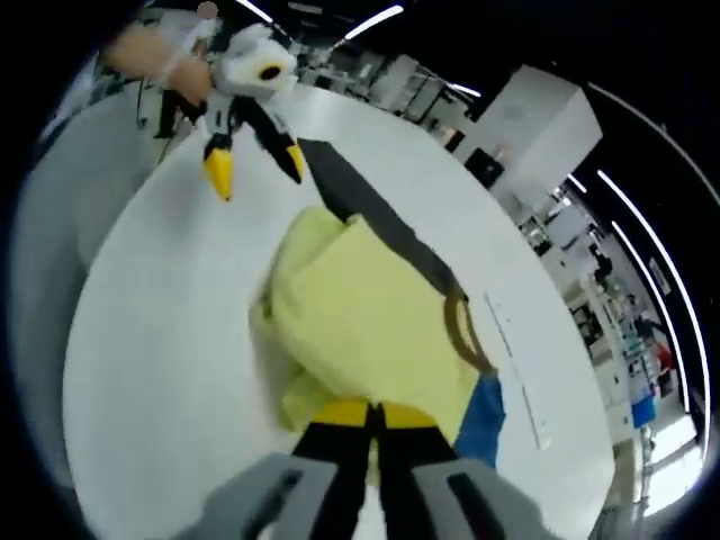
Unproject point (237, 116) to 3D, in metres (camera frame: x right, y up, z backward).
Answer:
(-0.157, 0.205, -0.193)

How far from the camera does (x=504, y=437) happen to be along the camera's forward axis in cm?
23.2

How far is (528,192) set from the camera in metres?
2.060

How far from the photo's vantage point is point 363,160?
50.8 centimetres

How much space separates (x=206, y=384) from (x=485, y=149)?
3.159 metres

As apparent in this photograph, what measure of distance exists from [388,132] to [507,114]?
2412 millimetres

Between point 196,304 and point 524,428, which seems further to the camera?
point 524,428

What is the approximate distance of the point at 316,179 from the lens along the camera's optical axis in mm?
365

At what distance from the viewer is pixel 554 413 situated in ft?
0.999

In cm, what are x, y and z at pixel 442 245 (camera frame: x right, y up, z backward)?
(13.4, 8.1, -42.1)

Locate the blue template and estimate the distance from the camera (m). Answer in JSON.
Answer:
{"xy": [482, 419], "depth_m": 0.229}

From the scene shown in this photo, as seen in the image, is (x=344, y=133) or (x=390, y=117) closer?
(x=344, y=133)

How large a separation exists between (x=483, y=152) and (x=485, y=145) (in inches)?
12.58

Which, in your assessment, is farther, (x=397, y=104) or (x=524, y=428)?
(x=397, y=104)

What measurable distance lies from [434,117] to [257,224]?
5.956 meters

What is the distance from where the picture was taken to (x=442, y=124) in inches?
170.88

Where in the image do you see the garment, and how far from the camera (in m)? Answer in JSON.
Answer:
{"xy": [360, 315], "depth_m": 0.213}

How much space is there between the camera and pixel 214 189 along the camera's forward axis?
25.2 centimetres

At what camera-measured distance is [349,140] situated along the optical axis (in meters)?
0.567
